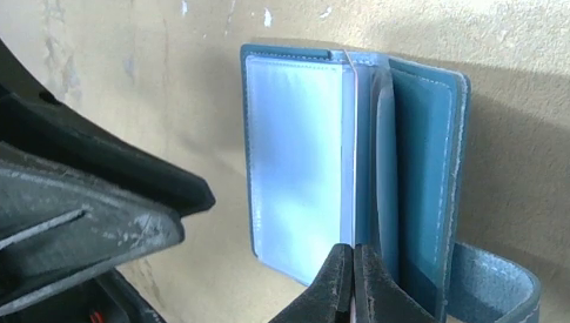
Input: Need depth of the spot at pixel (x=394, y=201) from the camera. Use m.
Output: 0.145 m
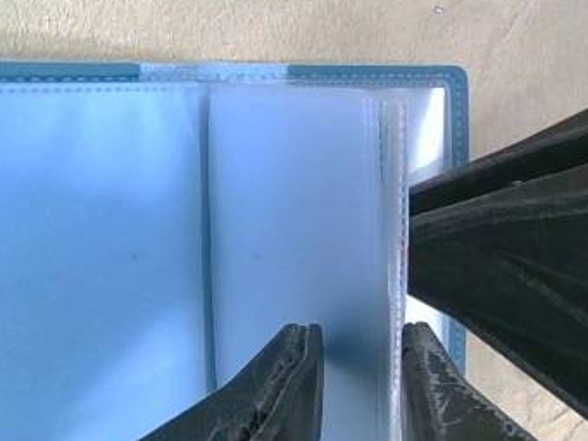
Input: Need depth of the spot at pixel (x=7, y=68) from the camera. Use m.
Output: 0.159 m
